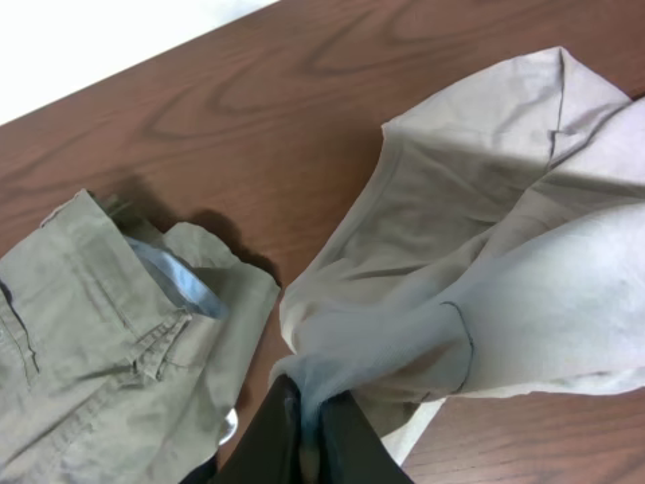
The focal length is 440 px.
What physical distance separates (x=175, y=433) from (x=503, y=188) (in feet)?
1.094

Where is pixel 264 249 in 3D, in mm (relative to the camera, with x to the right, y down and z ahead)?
(-58, 7, 429)

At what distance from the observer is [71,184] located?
1.651 ft

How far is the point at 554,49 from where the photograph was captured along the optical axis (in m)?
0.406

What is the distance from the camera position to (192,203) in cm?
46.0

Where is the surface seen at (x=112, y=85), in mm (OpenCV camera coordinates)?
(-262, -195, 532)

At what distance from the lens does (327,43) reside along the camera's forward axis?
1.567 feet

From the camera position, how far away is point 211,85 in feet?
1.632

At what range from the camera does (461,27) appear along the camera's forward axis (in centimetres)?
44.7

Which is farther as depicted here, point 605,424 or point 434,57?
point 434,57

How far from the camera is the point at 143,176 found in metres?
0.483

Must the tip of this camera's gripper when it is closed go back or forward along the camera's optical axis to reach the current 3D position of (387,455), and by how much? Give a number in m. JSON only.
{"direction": "back", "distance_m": 0.035}

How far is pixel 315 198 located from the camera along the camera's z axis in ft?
1.417

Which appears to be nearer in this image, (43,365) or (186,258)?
(43,365)

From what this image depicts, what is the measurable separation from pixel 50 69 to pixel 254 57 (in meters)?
0.247

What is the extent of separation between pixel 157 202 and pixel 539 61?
40.4cm

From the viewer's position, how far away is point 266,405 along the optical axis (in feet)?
0.251

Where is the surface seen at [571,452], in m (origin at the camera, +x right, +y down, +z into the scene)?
(0.189, 0.159, 0.333)

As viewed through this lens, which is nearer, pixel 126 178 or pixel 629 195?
pixel 629 195

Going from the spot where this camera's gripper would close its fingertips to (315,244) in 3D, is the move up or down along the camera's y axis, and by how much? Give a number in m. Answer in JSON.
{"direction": "up", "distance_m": 0.032}

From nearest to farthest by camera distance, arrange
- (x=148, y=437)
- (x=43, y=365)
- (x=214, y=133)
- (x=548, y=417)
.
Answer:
(x=148, y=437) < (x=43, y=365) < (x=548, y=417) < (x=214, y=133)

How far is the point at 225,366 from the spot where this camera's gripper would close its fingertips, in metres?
0.278

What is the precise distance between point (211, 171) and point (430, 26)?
27.5cm

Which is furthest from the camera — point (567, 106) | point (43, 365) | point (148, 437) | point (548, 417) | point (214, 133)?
point (214, 133)

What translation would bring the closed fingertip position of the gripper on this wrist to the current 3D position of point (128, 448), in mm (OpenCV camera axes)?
(-124, 102, 186)

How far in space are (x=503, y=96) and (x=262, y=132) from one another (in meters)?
0.238

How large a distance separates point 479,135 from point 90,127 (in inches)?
17.47
